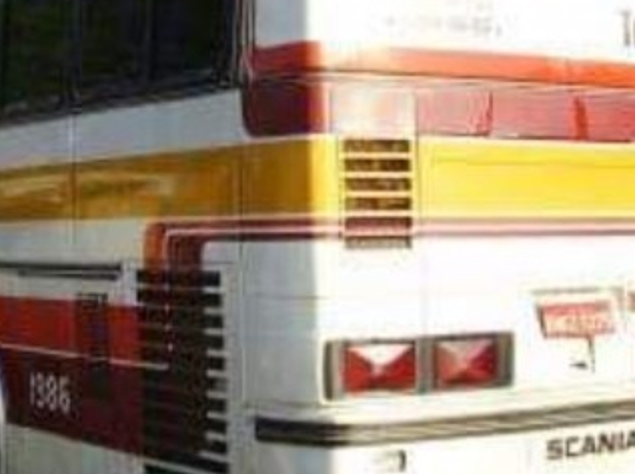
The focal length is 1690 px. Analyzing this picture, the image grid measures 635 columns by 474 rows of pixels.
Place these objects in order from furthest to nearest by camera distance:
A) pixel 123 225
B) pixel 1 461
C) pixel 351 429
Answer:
pixel 1 461 > pixel 123 225 > pixel 351 429

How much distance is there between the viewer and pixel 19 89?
27.3ft

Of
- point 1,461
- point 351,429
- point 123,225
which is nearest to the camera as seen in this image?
point 351,429

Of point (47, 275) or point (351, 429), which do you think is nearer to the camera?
point (351, 429)

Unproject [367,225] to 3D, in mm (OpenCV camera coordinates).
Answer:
(183, -45, 6243)

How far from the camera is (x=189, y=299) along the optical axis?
265 inches

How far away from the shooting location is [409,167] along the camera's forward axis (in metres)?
6.37

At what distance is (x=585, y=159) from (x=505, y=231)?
0.55 metres

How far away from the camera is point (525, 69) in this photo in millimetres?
6766

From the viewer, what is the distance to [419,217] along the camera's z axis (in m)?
6.39

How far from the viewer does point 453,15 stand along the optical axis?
658cm

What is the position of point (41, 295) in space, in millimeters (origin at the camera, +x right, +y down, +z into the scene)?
(-1320, 279, 8038)

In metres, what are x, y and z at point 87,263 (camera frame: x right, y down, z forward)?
(-1.03, 0.12, 7.55)

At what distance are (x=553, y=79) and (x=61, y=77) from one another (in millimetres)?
2390

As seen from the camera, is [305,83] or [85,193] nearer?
[305,83]

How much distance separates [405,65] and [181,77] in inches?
38.2

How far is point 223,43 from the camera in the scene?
21.4ft

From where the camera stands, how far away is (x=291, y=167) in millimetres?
6138

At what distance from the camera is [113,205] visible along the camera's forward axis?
24.0 feet

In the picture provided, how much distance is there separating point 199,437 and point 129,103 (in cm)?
150

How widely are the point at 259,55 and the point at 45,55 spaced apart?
210 cm

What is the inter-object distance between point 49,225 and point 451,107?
237 centimetres

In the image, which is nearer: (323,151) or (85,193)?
(323,151)
